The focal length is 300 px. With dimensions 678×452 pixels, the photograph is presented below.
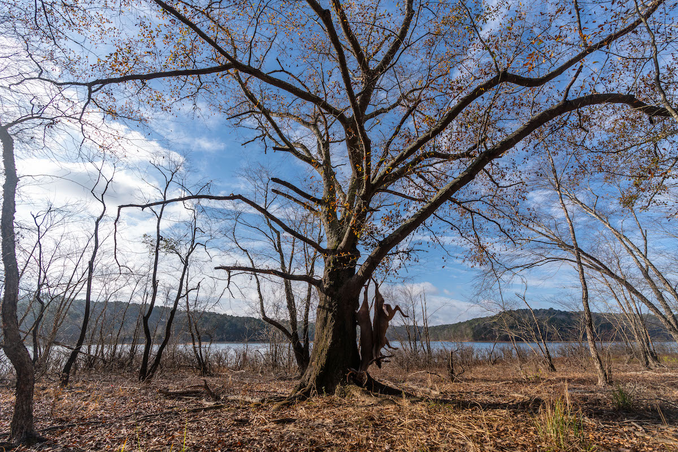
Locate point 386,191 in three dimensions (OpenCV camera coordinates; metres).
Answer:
(1.07, -0.78, 6.80)

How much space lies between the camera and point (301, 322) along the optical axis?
14250mm

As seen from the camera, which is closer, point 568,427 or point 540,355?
point 568,427

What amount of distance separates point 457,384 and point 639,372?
29.1ft

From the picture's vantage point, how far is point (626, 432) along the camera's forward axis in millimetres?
3199

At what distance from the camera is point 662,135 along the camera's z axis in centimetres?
519

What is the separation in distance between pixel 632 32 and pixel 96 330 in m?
21.7

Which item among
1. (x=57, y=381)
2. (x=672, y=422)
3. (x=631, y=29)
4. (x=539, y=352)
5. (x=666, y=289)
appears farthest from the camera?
(x=539, y=352)

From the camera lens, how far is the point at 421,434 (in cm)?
302

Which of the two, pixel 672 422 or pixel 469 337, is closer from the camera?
pixel 672 422

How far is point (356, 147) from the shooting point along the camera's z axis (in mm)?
6113

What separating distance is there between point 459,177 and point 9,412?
9051 millimetres

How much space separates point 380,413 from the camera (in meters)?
3.82

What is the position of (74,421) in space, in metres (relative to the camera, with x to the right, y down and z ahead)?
(-4.00, 2.96, 4.59)

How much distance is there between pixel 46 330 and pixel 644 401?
17996mm

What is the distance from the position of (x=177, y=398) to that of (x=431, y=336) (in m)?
15.2

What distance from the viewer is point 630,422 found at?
11.4 feet

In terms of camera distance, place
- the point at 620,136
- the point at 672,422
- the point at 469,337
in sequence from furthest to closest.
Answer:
the point at 469,337 → the point at 620,136 → the point at 672,422

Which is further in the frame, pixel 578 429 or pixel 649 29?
pixel 649 29

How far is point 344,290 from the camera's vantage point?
17.9 feet

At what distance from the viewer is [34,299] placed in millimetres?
9688

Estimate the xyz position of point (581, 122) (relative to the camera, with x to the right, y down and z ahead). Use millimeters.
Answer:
(4478, -1907, 5602)

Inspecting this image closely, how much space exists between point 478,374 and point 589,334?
16.3 feet
